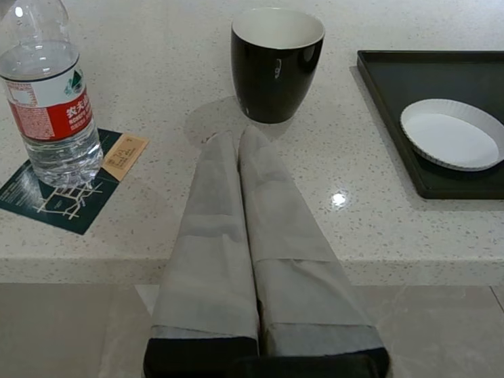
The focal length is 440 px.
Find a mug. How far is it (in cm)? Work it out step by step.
Location: (278, 34)
Opposite edges: (274, 122), (278, 8)
Size in the image = √((278 − 274)² + (122 − 8)²) = 114 px
Real size ≈ 12.1 cm
Distance from the camera = focal length × real size / size in the image = 440 × 12.1 / 114 = 46.7 cm
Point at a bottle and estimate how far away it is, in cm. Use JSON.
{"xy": [24, 17], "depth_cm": 29.8}
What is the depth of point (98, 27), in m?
0.64
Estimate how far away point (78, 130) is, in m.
0.36
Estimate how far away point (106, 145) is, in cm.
44.0
